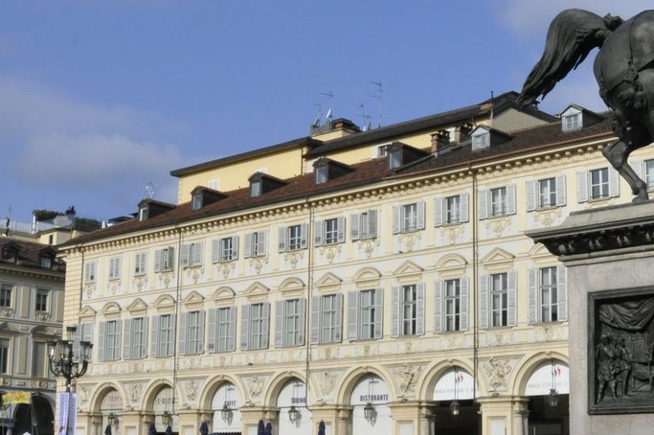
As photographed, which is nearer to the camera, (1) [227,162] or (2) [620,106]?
(2) [620,106]

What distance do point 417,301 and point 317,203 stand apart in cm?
679

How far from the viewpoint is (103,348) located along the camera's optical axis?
57499 millimetres

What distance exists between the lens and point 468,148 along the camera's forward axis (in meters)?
48.2

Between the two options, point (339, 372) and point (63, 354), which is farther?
point (339, 372)

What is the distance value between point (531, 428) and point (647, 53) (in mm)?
34396

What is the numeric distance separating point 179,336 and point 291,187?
27.0 ft

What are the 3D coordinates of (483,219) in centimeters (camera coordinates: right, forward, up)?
(557, 4383, -9)

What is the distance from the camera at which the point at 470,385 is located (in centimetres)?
4274

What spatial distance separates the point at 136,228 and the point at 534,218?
21.8 metres

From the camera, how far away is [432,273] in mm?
44982

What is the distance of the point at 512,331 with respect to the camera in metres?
41.7

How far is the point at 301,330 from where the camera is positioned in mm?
49075

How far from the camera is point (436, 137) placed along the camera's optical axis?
50.7m

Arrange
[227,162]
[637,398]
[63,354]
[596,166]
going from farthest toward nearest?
[227,162], [596,166], [63,354], [637,398]

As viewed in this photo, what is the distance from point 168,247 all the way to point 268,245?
637 centimetres

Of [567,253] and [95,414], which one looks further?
[95,414]

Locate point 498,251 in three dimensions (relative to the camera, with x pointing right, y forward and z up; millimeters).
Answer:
(5997, 42918, -1190)

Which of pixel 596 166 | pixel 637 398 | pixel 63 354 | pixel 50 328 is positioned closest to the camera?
pixel 637 398

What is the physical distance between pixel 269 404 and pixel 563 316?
1430cm

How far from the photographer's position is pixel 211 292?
53.1m

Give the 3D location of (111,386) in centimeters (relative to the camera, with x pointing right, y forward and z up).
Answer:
(-971, 5675, -767)

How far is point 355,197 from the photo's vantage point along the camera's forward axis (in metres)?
48.0
